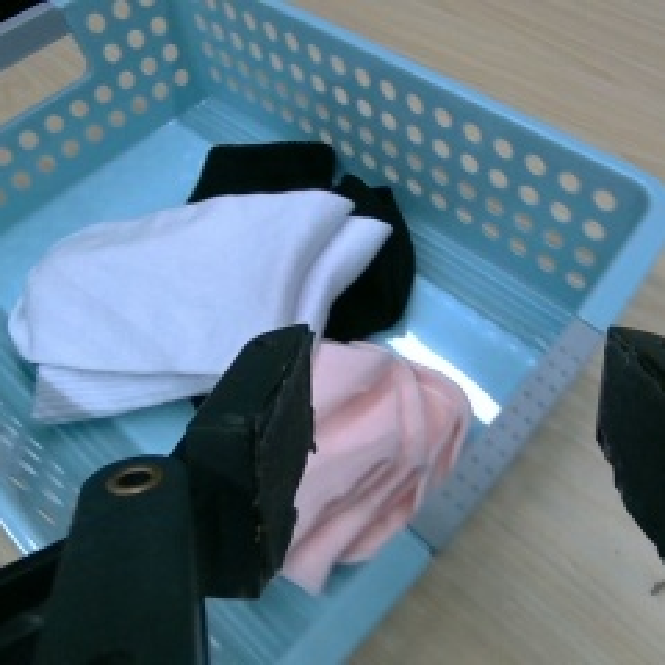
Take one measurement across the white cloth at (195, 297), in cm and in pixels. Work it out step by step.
Actual size: about 16.0 cm
Edge pixels: (14, 341), (375, 254)
Size in the image = sqrt((375 - 14)^2 + (341 - 254)^2) = 371 px
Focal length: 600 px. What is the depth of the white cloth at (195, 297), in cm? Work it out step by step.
Distance = focal length * actual size / size in the image = 600 * 16.0 / 371 = 25.9 cm
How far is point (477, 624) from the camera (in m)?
0.211
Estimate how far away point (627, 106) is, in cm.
35.3
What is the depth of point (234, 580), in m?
0.073
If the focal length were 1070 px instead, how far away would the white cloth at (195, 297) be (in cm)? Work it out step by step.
Distance = focal length * actual size / size in the image = 1070 * 16.0 / 371 = 46.1 cm
